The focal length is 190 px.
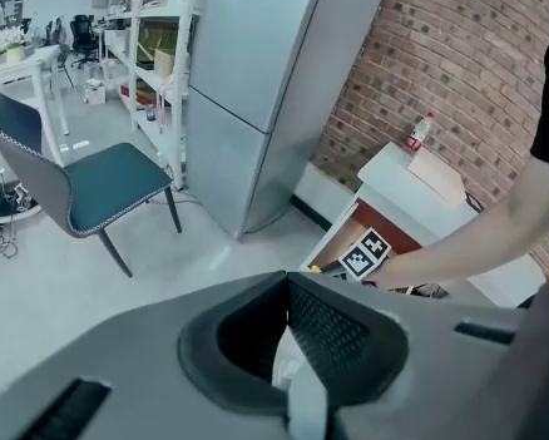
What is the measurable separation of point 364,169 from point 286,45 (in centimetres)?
42.1

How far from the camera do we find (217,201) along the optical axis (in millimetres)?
1006

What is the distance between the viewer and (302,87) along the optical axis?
0.550m

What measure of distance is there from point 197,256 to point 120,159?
592 mm

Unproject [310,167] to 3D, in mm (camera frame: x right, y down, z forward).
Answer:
(238, -346, 1201)

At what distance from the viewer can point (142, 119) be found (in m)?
1.287

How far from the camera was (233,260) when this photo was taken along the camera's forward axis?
1.033m

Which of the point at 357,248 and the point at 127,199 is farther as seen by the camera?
the point at 127,199

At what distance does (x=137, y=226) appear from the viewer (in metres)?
0.949

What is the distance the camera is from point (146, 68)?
0.914 m

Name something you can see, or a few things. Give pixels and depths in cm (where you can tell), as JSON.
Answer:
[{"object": "chair", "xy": [105, 183]}, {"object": "tall grey fridge", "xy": [268, 52], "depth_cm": 41.7}]

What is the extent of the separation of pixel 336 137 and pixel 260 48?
72.6 cm

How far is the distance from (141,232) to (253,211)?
637 millimetres

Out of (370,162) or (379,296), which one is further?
(370,162)

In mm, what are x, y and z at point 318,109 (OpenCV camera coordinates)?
(207, -506, 760)

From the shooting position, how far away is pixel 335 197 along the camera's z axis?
1.205 metres

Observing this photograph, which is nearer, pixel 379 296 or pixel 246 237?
pixel 379 296

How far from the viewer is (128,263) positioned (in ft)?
2.696
